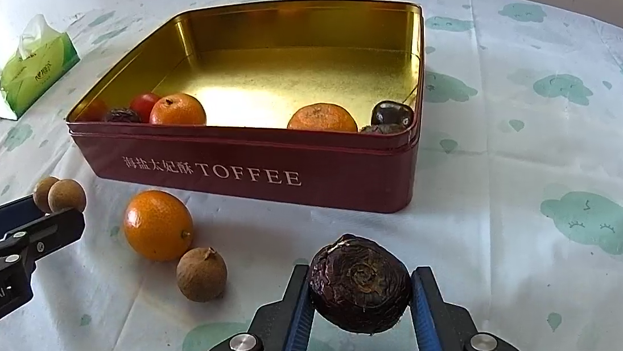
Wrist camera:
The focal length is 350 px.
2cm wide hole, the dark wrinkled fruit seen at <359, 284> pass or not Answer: no
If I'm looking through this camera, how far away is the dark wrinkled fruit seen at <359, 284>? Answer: roughly 108mm
